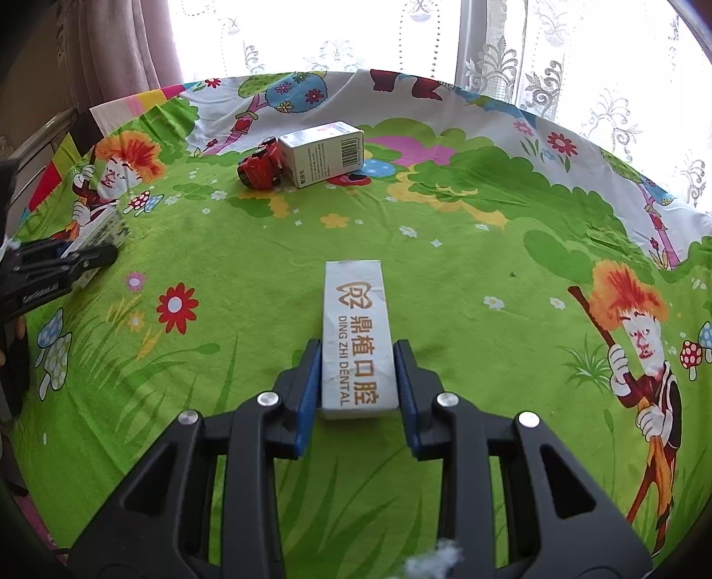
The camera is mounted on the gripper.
Of the barcode carton seen at (324, 154) and the white dental box seen at (360, 334), the one sitting further away is the barcode carton.
Looking at the point at (188, 170) and the point at (389, 269), the camera sits closer to the point at (389, 269).
The image puts the point at (251, 273) at a depth of 16.2 centimeters.
The extra depth of the point at (505, 108) over the point at (502, 420) is 20.6 centimeters.
The point at (457, 415) sits 6.6 centimeters from the camera.
The image puts the point at (323, 187) at a depth of 22.5 centimeters.
The point at (457, 415) lies at a distance from the barcode carton seen at (324, 154) of about 21.5 centimeters.
